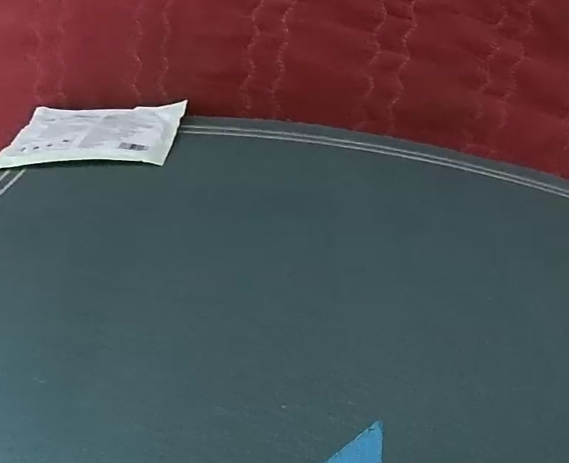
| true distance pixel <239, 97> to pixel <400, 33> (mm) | 143 |
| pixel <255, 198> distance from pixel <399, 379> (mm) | 150 |
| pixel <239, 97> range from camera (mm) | 405 |
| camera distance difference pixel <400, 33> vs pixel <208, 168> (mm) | 49 |
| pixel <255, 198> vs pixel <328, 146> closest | pixel <255, 198> |
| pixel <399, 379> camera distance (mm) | 181 |
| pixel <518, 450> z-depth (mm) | 155 |
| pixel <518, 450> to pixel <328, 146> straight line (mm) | 272 |
